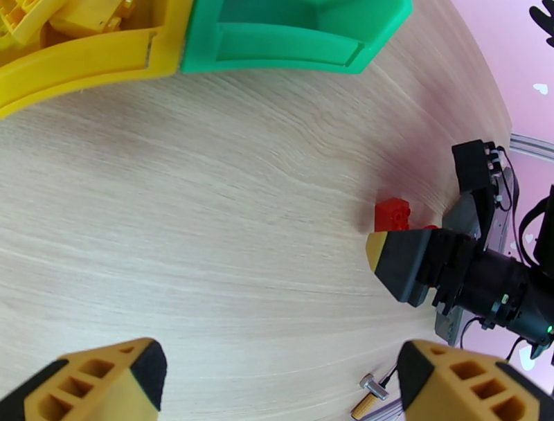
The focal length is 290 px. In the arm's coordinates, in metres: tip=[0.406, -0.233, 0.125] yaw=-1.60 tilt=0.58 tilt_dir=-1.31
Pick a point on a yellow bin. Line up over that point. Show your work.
Yellow bin: pixel (83, 63)
Going straight down, the gripper lands at: (188, 243)
Gap right in the picture ≈ -0.055 m
Gap up in the picture ≈ 0.107 m
Picture right, in the arm's axes = (cos(yaw), sin(yaw)) = (cos(-1.60), sin(-1.60)) = (-0.029, -1.000)
Picture up, in the arm's axes = (-sin(yaw), cos(yaw)) = (1.000, -0.029)
Move = gap right × picture right + gap up × picture up = -0.055 × (-0.029, -1.000) + 0.107 × (1.000, -0.029) = (0.109, 0.052) m
New position = tip + move = (0.406, -0.233) + (0.109, 0.052) = (0.515, -0.181) m
Distance to move = √(0.109² + 0.052²) = 0.121 m
Lined up before the move (within 0.02 m)? 0.121 ≥ 0.02, so no
